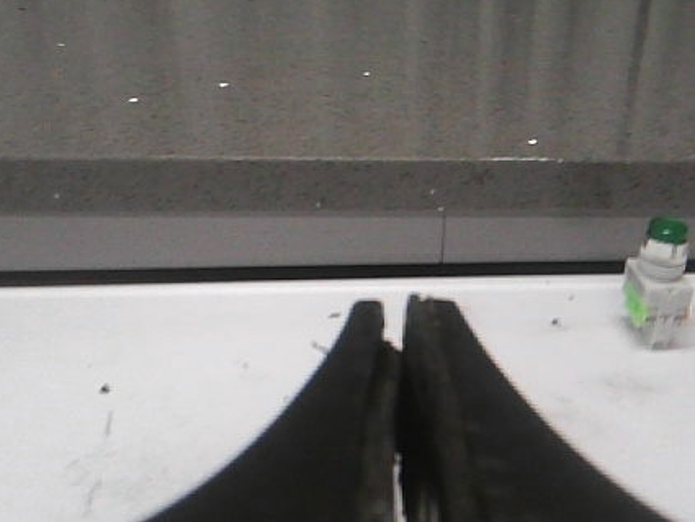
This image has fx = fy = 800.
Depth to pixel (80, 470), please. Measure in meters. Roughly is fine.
I'd estimate 0.42 meters.
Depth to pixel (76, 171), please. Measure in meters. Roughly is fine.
I'd estimate 0.52 meters.
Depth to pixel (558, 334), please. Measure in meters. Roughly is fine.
I'd estimate 0.52 meters.
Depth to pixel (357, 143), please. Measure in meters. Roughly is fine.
I'd estimate 0.55 meters.
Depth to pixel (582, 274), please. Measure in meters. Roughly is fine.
I'd estimate 0.59 meters.
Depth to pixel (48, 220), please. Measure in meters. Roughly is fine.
I'd estimate 0.55 meters.
